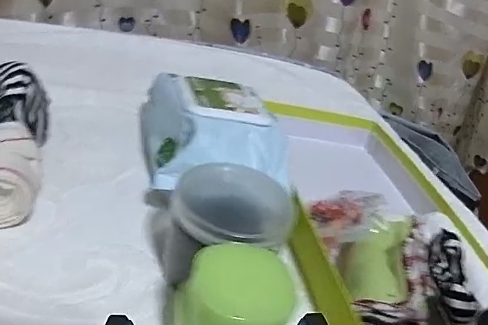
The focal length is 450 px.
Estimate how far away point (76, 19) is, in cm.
72.1
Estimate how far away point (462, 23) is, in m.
0.866
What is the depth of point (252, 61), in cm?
64.2
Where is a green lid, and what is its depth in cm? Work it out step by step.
Location: (240, 289)
Edge pixels: (186, 293), (295, 293)
Apparent size = 295 - 186 = 109 px
Real size: about 5.0 cm
Depth = focal length * real size / apparent size = 450 * 5.0 / 109 = 20.6 cm
